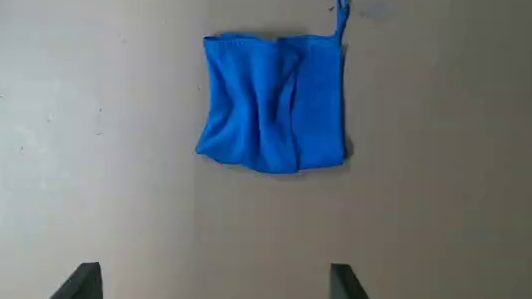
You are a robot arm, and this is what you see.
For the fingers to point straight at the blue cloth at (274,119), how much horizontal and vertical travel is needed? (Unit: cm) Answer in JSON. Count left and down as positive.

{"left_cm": -4.5, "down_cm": -3.7}

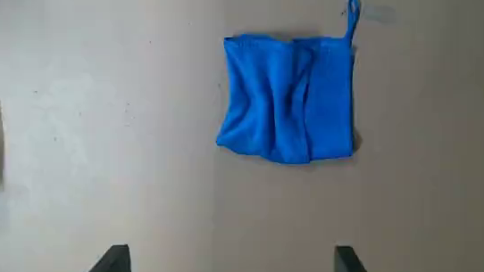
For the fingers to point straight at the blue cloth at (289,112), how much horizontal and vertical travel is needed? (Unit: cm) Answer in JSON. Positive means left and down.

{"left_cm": -5.0, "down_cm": -4.3}

